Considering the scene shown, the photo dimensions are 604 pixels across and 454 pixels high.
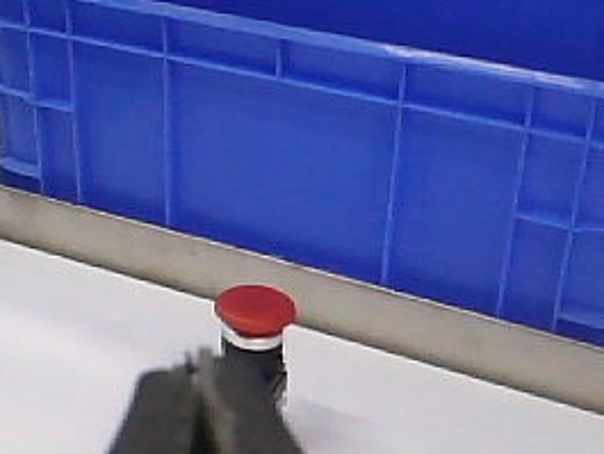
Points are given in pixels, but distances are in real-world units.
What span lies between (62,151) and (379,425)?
0.860 ft

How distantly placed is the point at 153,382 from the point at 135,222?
58.8 centimetres

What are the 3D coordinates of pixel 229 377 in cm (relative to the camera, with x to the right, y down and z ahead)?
(-0.7, 1.5, 11.1)

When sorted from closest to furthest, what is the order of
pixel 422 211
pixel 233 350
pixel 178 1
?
pixel 233 350 < pixel 422 211 < pixel 178 1

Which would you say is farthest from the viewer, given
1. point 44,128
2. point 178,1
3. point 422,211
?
point 178,1

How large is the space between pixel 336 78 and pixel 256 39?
0.157 ft

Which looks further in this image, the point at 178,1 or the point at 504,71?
the point at 178,1

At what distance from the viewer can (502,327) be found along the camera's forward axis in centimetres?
62.8

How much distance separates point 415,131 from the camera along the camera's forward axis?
1.953 ft

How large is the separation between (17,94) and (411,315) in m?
0.274

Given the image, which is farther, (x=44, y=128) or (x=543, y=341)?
(x=44, y=128)

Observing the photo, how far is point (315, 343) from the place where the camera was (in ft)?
2.147

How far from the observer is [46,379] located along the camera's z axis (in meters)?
0.592

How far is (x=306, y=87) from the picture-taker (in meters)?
0.604

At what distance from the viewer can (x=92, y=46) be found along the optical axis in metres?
0.642

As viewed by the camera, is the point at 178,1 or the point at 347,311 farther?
the point at 178,1

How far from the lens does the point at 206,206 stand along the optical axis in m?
0.677

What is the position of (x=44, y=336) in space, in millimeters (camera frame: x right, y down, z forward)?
(-145, 62, 628)

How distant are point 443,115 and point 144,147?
0.187m

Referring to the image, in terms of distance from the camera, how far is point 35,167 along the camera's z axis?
0.710 m

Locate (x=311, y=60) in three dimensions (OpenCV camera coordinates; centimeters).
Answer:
(0.5, -8.8, 59.5)

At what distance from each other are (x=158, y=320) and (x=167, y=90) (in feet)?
0.442

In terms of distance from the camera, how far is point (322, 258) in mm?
664
